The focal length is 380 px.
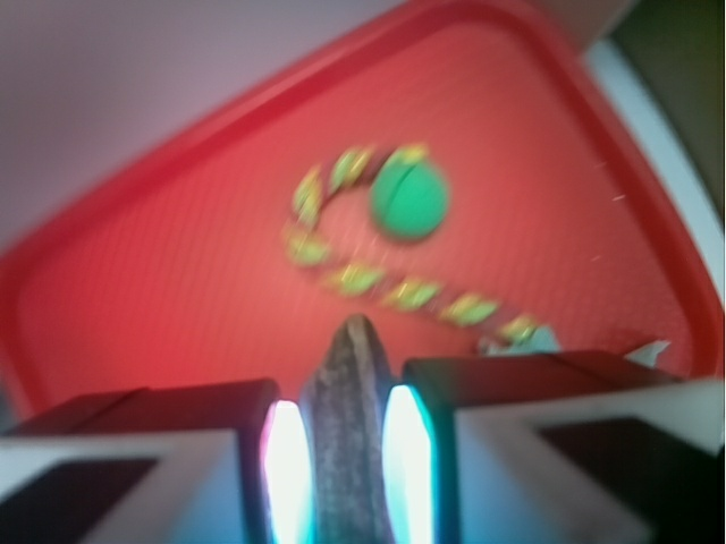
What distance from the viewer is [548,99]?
0.218 meters

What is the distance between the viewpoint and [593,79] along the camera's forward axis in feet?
0.657

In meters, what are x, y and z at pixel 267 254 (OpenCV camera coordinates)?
(-0.047, -0.014, 0.226)

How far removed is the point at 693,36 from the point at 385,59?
17.3 cm

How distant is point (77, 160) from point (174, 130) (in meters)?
0.071

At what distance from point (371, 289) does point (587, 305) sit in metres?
0.127

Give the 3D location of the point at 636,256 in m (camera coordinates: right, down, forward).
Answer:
(0.173, -0.012, 0.211)

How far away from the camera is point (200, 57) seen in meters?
0.234

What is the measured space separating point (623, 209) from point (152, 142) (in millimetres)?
294

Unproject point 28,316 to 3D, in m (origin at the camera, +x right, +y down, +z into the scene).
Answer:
(-0.213, 0.027, 0.236)

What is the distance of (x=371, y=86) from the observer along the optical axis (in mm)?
226

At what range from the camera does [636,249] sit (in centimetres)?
21.1

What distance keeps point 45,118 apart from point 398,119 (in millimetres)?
243

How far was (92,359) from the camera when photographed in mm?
232

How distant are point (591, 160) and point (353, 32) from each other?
0.163 metres

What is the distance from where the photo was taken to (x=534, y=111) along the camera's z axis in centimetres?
21.8

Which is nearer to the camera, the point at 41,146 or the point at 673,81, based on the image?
the point at 673,81

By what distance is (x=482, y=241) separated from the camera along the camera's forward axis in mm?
217

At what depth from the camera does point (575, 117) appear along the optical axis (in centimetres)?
21.4
